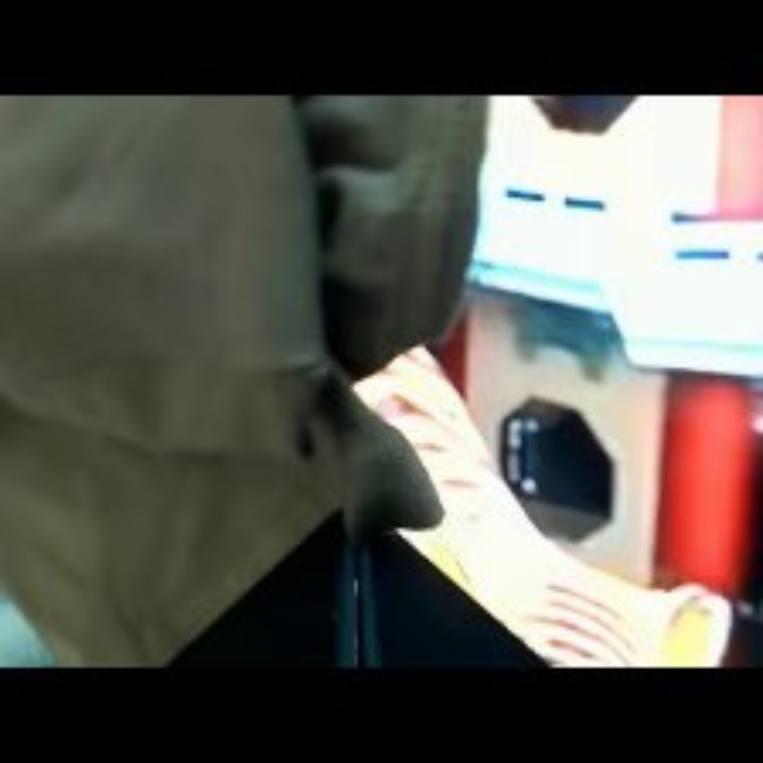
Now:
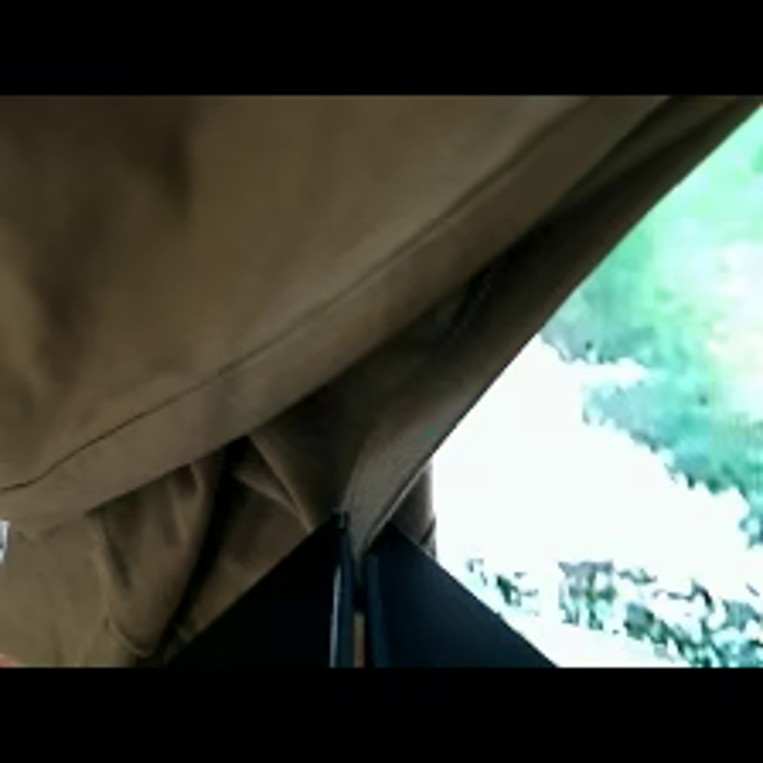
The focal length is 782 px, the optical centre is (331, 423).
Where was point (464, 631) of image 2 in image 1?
on the gripper
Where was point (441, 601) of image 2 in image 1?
on the gripper
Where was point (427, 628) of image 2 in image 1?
on the gripper
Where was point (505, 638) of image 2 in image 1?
on the gripper
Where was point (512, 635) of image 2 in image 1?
on the gripper
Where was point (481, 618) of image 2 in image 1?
on the gripper
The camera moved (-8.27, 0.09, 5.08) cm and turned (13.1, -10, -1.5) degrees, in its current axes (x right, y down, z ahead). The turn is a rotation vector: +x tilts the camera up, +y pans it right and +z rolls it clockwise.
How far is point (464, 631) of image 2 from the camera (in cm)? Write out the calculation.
In image 1: it moves with the camera, so can't triangulate
Depth ~ 11.0 cm
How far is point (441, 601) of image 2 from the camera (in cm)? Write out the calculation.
In image 1: it moves with the camera, so can't triangulate
Depth ~ 12.1 cm
